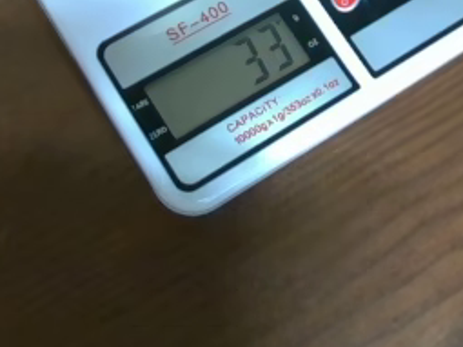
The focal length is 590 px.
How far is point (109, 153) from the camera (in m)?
0.20
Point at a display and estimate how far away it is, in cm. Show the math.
Pixel: (244, 66)
Edges: (160, 113), (295, 35)
Span in pixels = √((295 - 160)² + (113 - 35)²) = 156 px
Physical span ≈ 5.1 cm
Depth = focal length · physical span / span in pixels = 590 · 5.1 / 156 = 19.3 cm
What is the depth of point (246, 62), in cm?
19.0
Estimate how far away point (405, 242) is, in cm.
19.1
